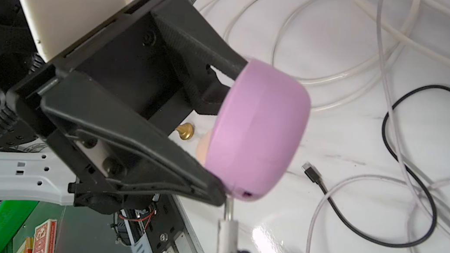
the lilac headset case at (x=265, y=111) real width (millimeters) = 27
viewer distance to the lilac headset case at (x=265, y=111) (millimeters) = 91
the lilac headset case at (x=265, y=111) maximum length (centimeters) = 4.2
